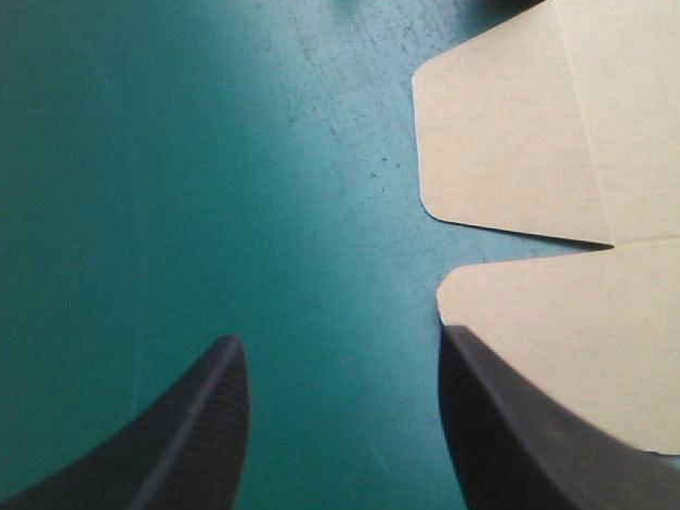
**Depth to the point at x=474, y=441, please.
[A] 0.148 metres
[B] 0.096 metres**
B

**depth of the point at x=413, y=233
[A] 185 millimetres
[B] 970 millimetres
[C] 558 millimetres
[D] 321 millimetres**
D

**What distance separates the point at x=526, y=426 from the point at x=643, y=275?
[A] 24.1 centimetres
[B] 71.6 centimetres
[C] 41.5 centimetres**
A

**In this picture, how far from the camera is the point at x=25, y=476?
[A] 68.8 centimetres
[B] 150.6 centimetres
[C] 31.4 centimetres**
C

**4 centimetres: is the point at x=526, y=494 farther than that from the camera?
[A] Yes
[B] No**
A

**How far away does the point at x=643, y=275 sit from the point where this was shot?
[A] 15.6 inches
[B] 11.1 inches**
B

